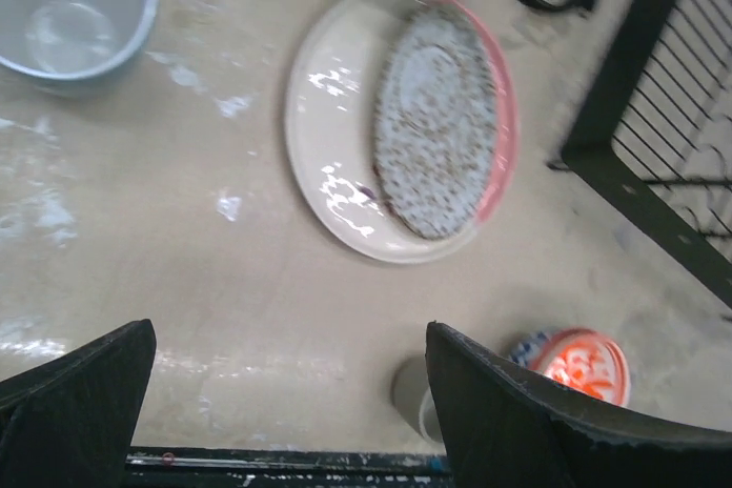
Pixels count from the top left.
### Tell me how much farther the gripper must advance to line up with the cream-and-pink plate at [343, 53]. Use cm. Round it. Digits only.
24

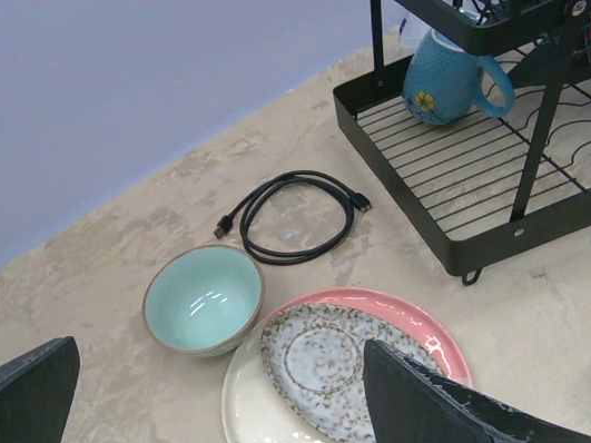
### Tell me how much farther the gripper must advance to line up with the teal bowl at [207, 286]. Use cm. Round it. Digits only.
23

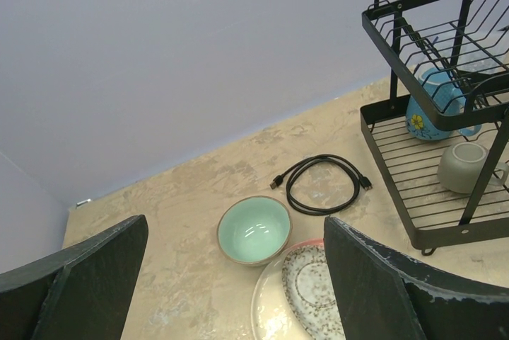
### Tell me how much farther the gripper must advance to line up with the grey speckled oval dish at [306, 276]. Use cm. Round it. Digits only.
10

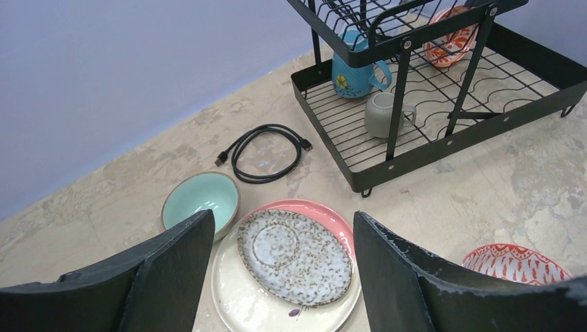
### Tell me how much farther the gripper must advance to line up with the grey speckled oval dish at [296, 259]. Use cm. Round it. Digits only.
10

